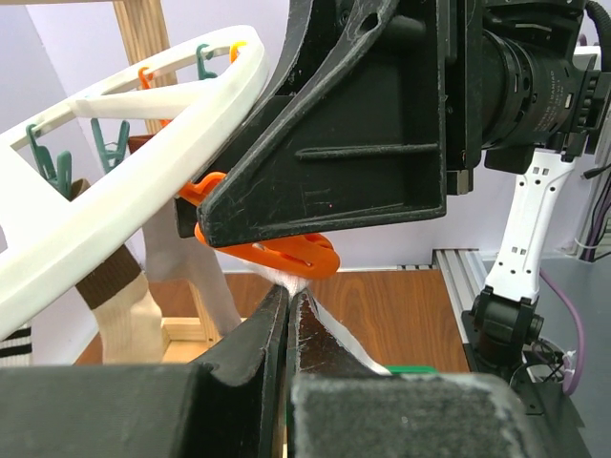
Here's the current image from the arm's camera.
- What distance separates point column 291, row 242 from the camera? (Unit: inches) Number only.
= 5.1
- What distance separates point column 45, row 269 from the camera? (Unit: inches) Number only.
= 4.0
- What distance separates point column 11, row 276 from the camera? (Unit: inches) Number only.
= 3.9
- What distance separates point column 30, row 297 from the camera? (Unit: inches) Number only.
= 4.0
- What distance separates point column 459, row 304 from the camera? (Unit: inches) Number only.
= 27.9
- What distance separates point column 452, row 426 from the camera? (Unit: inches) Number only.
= 1.2
